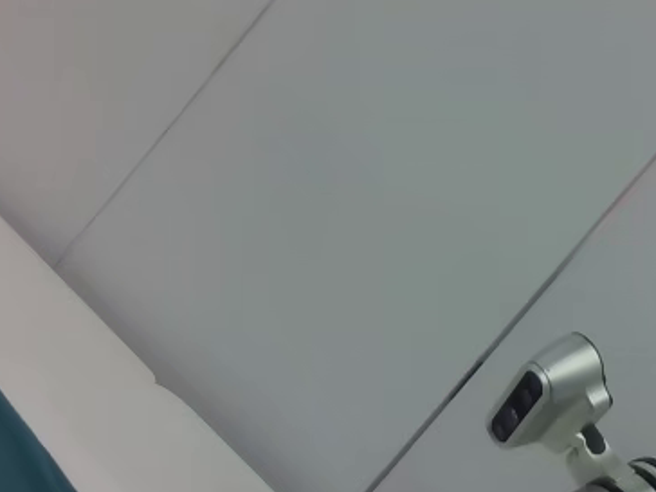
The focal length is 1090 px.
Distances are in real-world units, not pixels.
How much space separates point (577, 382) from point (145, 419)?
1.188 feet

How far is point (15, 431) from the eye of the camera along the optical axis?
635mm

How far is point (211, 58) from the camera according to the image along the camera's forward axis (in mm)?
1090

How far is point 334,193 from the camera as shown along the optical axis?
3.349ft

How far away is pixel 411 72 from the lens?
1019mm

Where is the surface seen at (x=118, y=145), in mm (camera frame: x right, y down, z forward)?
(-207, -99, 1106)

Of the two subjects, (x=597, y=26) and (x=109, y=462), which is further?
(x=597, y=26)

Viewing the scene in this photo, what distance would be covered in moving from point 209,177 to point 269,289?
12.9 cm

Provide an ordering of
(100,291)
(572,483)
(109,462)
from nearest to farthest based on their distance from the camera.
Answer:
(109,462), (572,483), (100,291)

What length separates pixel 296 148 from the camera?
3.421 ft

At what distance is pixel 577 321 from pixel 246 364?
0.305 meters

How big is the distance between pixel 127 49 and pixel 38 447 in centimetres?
58.0

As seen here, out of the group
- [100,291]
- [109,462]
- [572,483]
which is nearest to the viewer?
[109,462]

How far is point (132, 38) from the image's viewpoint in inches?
44.23

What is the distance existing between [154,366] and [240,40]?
12.85 inches

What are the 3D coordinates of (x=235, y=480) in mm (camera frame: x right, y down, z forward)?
(-76, 192, 895)

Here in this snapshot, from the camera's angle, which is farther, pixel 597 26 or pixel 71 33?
pixel 71 33

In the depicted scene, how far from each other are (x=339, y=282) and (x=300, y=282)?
0.039 m

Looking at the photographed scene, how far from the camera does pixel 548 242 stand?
944 mm

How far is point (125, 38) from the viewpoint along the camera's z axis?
112.6 centimetres

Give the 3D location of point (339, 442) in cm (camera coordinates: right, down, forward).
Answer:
(1.0, 17.5, 96.9)

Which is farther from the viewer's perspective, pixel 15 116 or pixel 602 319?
pixel 15 116

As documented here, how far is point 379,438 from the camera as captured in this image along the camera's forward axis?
958 millimetres
